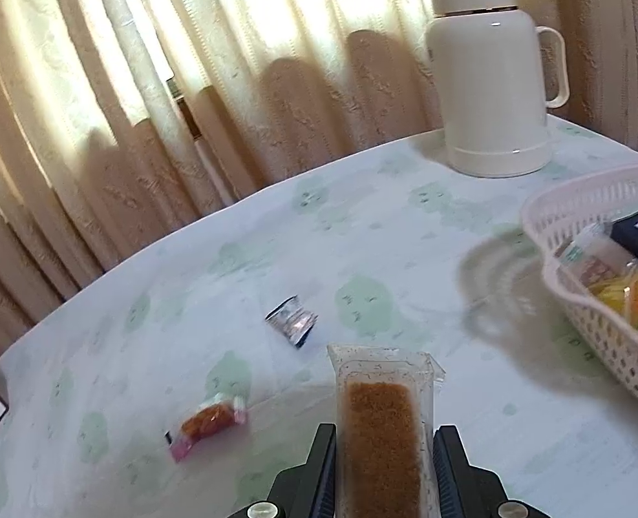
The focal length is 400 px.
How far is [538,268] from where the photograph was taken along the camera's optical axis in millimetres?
264

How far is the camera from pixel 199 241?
476 mm

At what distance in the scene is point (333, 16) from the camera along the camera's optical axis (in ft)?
2.500

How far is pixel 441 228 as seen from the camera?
1.135ft

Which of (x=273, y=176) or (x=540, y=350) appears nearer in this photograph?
(x=540, y=350)

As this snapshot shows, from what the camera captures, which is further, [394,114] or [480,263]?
[394,114]

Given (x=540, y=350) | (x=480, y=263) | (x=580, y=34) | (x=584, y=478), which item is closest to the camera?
(x=584, y=478)

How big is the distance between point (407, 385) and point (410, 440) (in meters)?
0.018

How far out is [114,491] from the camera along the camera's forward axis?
9.31 inches

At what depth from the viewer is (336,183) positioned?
1.585ft

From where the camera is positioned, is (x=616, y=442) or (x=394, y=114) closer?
(x=616, y=442)

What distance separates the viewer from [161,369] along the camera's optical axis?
0.328m

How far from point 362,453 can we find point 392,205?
330 millimetres

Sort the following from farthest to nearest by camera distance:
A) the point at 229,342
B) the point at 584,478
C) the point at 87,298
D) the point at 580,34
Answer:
the point at 580,34 > the point at 87,298 > the point at 229,342 > the point at 584,478

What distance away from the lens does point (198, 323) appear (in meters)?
0.362

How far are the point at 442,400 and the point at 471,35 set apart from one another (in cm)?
33.0

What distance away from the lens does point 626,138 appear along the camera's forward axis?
0.960m

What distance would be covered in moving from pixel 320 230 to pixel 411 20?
2.168 ft

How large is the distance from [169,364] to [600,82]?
1252 mm

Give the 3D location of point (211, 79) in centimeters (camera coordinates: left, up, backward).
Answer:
(23.8, 38.7, -76.7)

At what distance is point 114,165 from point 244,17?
0.442 m

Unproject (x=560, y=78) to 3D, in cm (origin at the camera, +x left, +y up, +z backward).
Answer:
(-25.7, 22.2, -36.0)

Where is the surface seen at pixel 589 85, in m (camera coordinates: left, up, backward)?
(-0.766, 0.575, -0.917)
